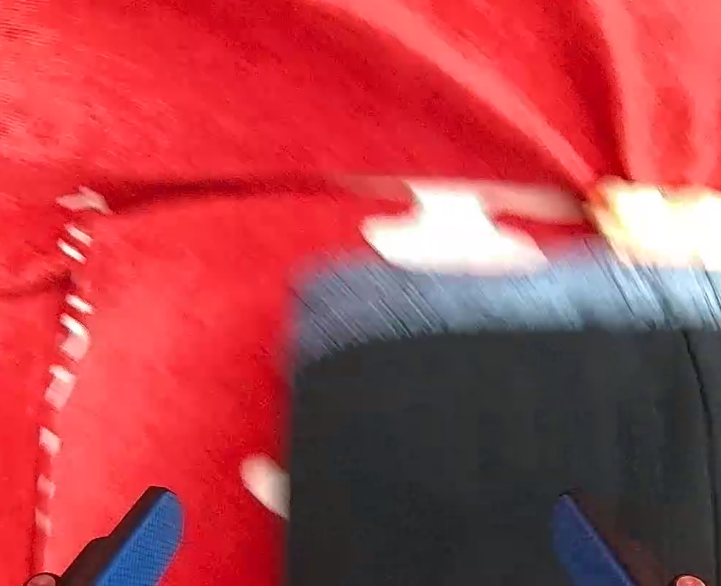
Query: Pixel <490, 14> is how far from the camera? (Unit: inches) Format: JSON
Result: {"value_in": 7.0}
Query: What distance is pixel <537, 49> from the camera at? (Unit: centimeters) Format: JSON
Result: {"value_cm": 19.0}
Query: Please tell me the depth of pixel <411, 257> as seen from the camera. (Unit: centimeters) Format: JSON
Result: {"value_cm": 24.5}
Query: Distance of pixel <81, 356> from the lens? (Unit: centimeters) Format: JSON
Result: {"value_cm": 23.8}
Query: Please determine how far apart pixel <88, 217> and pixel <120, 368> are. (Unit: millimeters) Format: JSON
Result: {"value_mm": 115}
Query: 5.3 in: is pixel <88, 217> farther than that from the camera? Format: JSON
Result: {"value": true}
